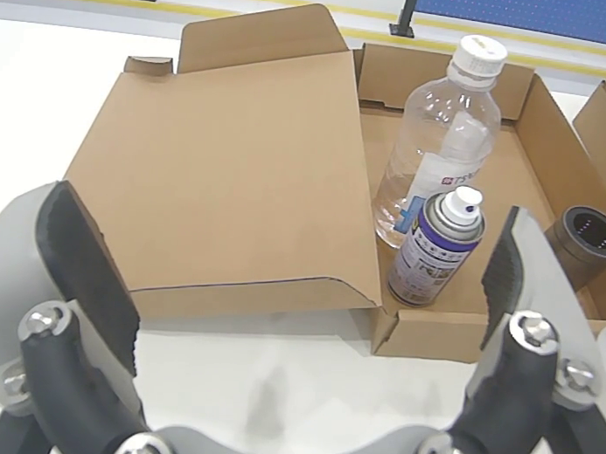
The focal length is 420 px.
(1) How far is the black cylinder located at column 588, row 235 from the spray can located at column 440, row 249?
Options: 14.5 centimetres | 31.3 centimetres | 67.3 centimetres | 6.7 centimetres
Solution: 14.5 centimetres
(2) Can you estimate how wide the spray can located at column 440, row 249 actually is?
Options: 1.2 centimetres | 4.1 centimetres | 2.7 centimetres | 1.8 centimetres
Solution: 4.1 centimetres
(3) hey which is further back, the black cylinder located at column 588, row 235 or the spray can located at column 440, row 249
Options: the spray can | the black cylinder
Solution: the black cylinder
